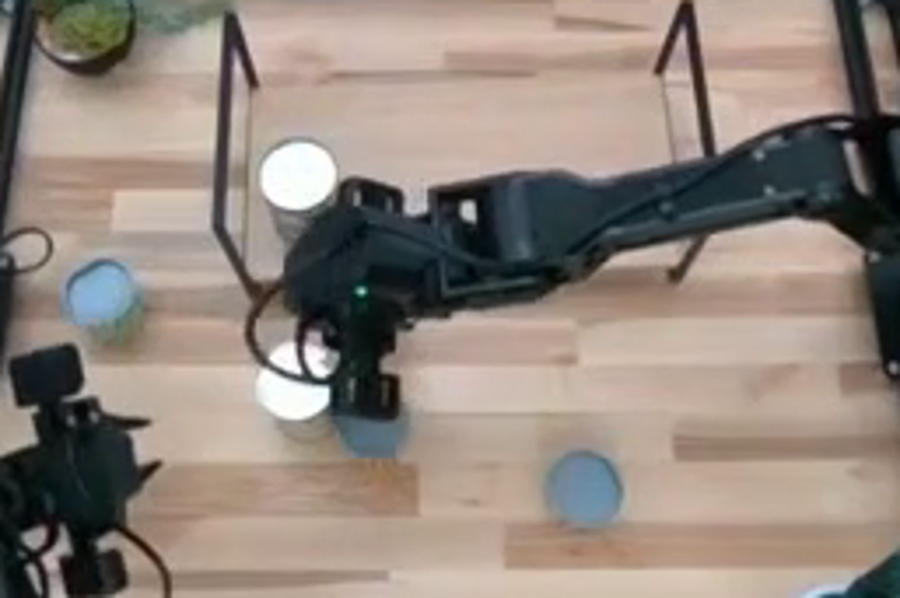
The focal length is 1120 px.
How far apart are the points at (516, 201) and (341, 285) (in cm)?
12.2
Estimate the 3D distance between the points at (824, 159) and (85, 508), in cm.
54.0
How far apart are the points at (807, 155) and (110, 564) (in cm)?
55.9
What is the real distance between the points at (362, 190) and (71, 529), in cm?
32.7
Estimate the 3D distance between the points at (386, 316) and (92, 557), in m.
0.273
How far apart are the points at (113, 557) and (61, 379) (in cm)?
13.4
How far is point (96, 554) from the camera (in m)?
0.800
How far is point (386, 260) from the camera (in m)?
0.703
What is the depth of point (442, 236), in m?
0.724
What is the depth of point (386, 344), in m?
0.837
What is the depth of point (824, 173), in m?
0.662
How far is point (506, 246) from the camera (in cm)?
69.7
